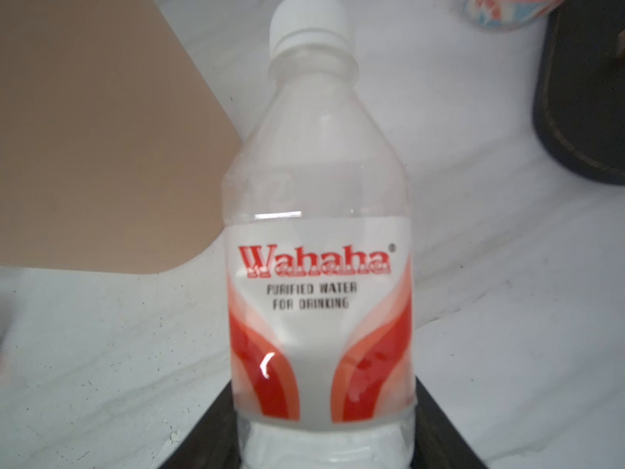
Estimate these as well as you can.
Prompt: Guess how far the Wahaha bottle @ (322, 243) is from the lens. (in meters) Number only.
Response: 0.063

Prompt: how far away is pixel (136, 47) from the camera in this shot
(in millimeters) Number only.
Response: 142

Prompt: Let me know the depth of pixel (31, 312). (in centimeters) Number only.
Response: 28.3

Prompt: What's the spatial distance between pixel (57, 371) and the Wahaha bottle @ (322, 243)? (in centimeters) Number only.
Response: 33.6

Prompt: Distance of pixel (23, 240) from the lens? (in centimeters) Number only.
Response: 14.3

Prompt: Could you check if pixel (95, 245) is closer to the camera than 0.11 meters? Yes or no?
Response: No.

